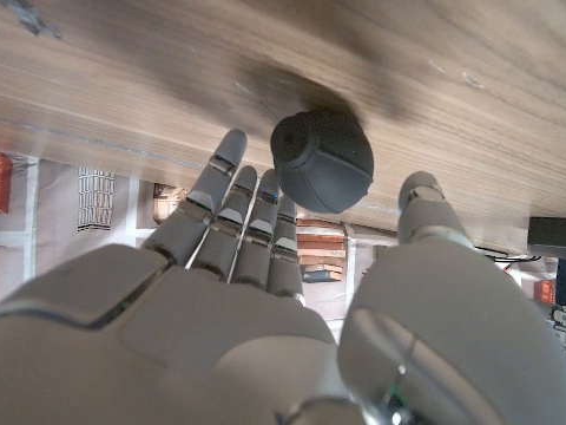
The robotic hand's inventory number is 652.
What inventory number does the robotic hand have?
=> The robotic hand's inventory number is 652.
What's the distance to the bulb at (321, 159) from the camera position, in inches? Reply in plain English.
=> The photo places the bulb at (321, 159) at a depth of 4.4 inches.
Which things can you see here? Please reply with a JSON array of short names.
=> ["grey robotic hand", "dark rounded object", "wood-grain surface", "patterned fabric or paper with book-like prints"]
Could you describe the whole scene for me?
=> A grey robotic hand with metallic joints extends from the bottom of the view, its thumb on the right and its fingers on the left. Just beyond the fingertips, a dark rounded object with ridges sits on a scuffed wood-grain surface. Past the edge of that surface there is a pale patterned backdrop with pictures that look like stacks of books.
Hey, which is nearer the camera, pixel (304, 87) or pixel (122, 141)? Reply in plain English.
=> Looking at pixel (304, 87) and pixel (122, 141), what sits nearer the lens is pixel (304, 87).
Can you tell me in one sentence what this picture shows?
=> A grey robotic hand with its fingers and thumb spread is reaching toward a dark, rounded object on a wood-grain surface.
